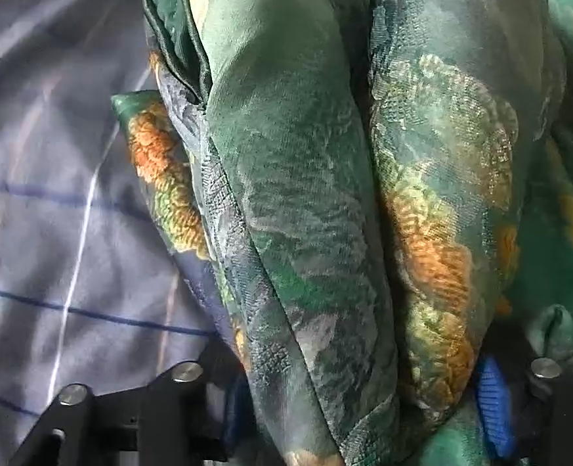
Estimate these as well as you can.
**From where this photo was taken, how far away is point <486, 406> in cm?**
~7.9 centimetres

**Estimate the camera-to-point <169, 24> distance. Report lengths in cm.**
~10.8 centimetres

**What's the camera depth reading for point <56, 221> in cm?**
~13.7 centimetres

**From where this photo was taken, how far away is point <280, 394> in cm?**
~7.5 centimetres

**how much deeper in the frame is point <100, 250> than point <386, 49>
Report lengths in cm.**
~5.5 centimetres

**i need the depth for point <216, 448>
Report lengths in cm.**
~7.5 centimetres

